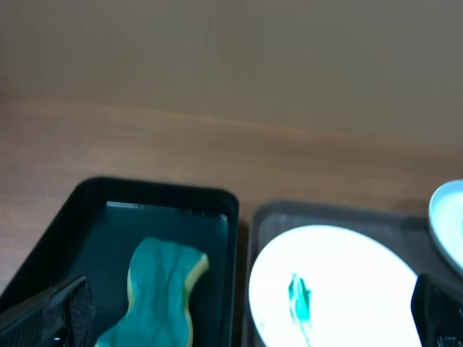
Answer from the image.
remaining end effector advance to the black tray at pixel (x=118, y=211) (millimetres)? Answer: 256 millimetres
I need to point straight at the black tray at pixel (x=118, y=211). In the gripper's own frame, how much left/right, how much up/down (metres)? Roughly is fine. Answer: left by 0.16 metres, down by 0.13 metres
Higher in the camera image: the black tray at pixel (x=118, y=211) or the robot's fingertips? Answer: the black tray at pixel (x=118, y=211)
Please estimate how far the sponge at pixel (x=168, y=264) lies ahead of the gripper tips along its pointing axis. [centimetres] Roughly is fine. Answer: 16 centimetres
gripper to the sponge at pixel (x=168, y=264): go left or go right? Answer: left
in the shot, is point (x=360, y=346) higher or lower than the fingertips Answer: lower
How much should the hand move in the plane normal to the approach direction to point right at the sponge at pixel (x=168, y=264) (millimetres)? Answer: left by 79 millimetres, down by 134 millimetres
